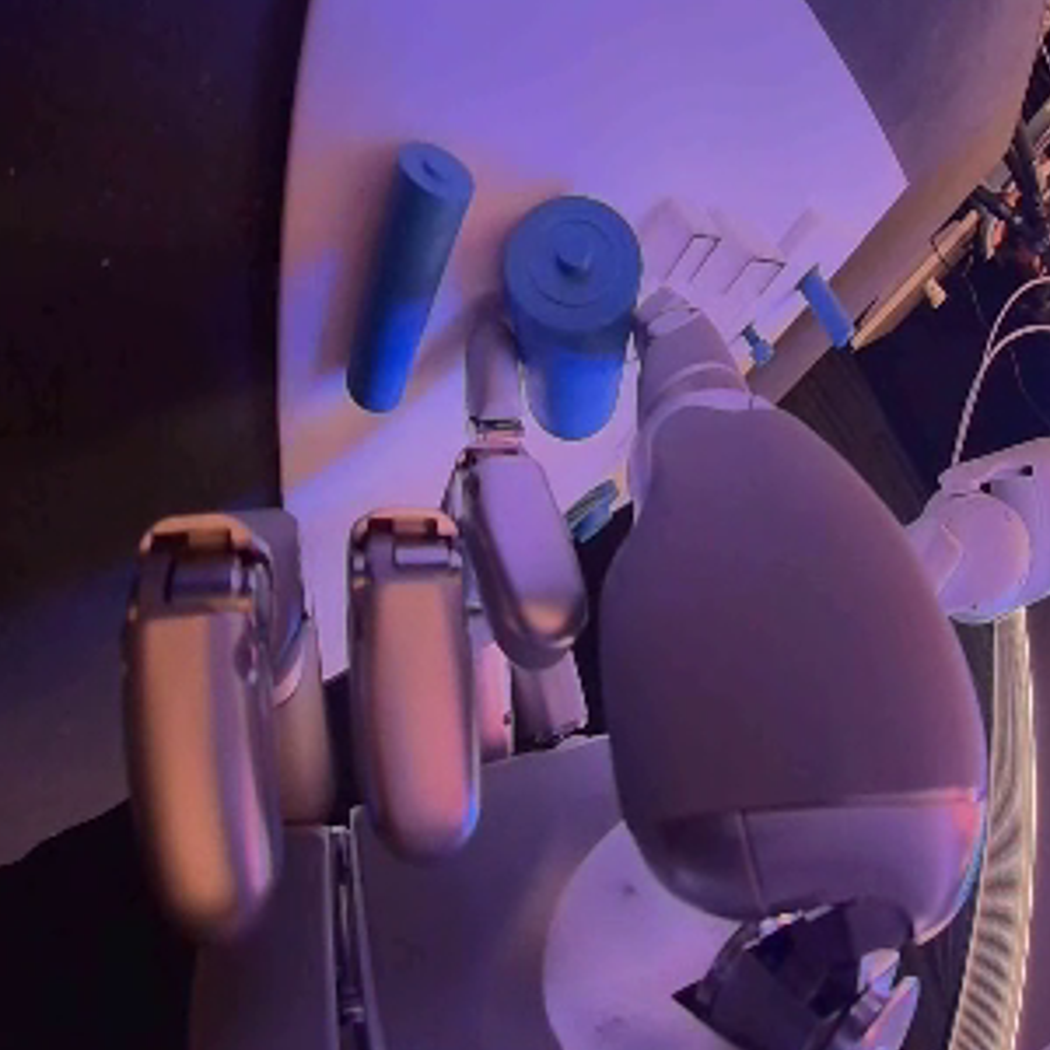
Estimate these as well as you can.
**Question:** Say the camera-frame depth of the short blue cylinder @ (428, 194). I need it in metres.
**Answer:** 0.072m

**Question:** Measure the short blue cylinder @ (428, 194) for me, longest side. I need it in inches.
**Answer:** 1.9in

